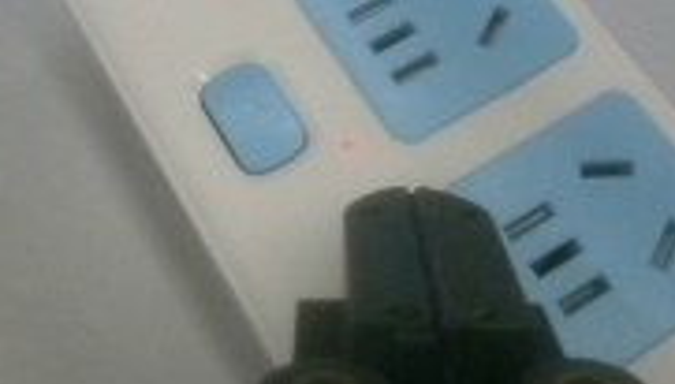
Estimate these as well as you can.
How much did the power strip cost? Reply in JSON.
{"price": null, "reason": "can't tell from the photo"}

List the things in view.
Power strip, dark gripper, grey surface

closest to cam between the spot at [348, 154] and the spot at [98, 300]?
spot at [348, 154]

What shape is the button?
Rounded rectangle

Is it the spot at [106, 240] or the spot at [277, 236] that's farther from the camera?
spot at [106, 240]

What's the depth to the blue switch at pixel [255, 113], in millimeters? Number only.
122

